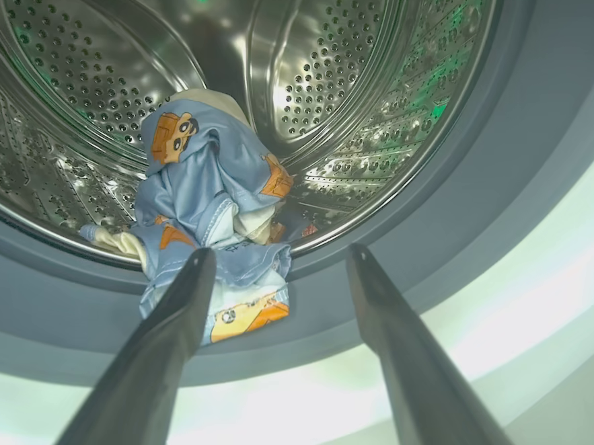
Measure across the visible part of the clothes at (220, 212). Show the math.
True size ≈ 13.2 cm
Edges: (143, 270), (282, 166)
Size in the image = √((282 - 143)² + (270 - 166)²) = 174 px
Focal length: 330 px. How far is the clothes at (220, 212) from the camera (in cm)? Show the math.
Distance from the camera = focal length · true size / size in the image = 330 · 13.2 / 174 = 25.0 cm
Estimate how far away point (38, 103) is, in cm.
41.7
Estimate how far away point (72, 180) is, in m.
0.40
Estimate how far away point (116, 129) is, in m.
0.46
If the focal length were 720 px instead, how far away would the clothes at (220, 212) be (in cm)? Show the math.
Distance from the camera = focal length · true size / size in the image = 720 · 13.2 / 174 = 54.6 cm
